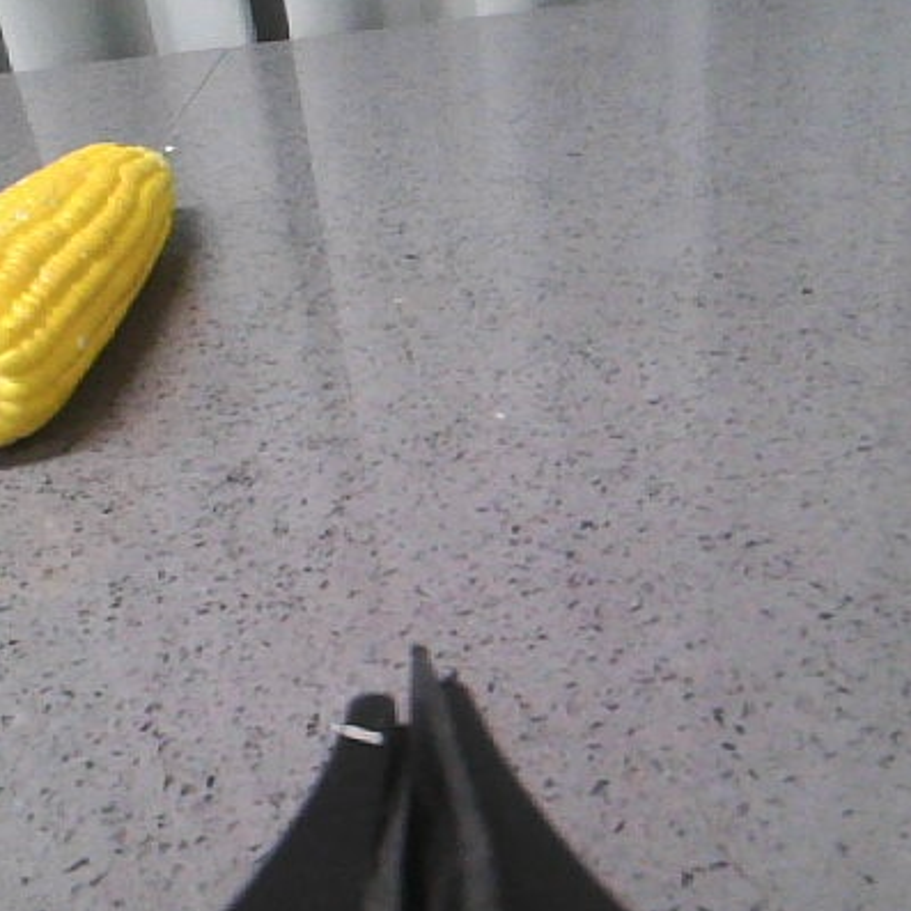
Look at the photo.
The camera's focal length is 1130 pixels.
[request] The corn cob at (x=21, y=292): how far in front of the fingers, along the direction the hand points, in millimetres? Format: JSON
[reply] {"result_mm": 185}
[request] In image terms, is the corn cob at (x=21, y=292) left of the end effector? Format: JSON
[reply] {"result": true}
